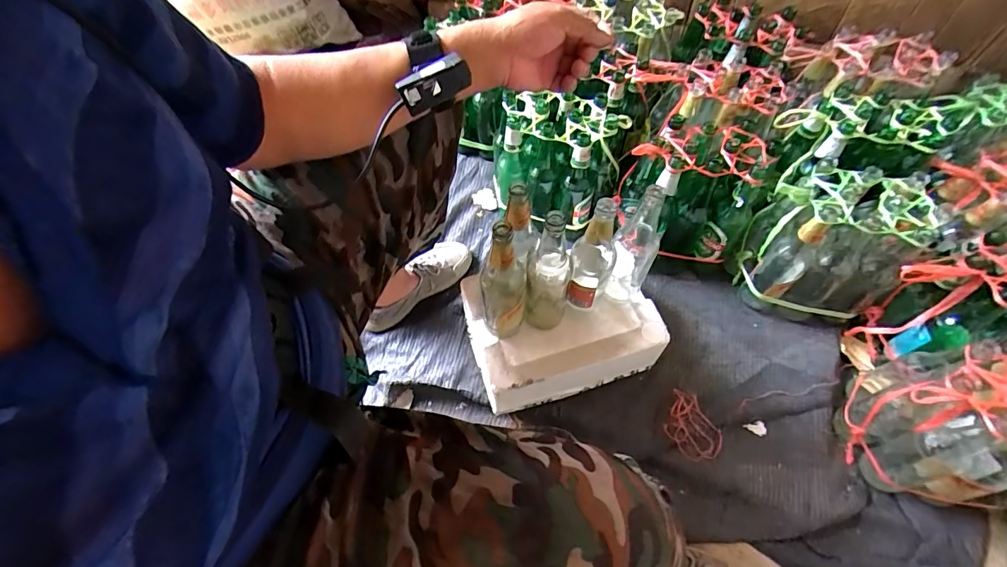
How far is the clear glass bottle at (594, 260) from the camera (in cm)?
67.7
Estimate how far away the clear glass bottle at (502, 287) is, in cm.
65.8
